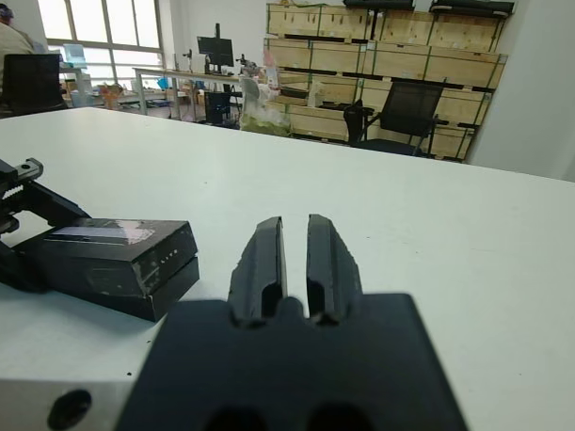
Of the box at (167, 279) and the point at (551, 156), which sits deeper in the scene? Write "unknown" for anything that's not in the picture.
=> the point at (551, 156)
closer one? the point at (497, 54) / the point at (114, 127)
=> the point at (114, 127)
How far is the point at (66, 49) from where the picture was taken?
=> 3.52 m
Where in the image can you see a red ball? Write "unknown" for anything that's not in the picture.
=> unknown
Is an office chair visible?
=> yep
